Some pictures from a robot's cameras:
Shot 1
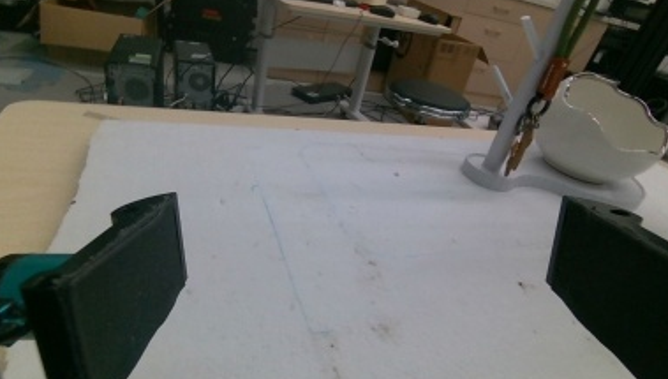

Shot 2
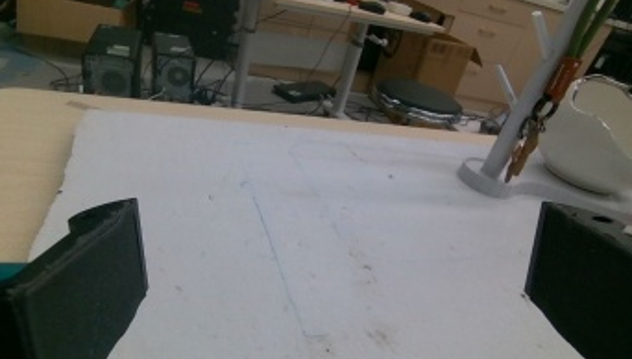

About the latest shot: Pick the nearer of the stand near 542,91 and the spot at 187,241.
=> the spot at 187,241
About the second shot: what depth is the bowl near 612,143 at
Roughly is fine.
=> It's about 40 centimeters away.
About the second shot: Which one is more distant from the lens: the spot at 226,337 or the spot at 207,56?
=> The spot at 207,56 is more distant.
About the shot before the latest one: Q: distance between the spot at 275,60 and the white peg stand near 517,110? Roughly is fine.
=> Roughly 165 centimeters in a straight line.
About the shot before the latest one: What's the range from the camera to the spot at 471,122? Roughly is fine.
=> Estimated at 257 centimeters.
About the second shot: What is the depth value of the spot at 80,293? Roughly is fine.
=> About 6 centimeters.
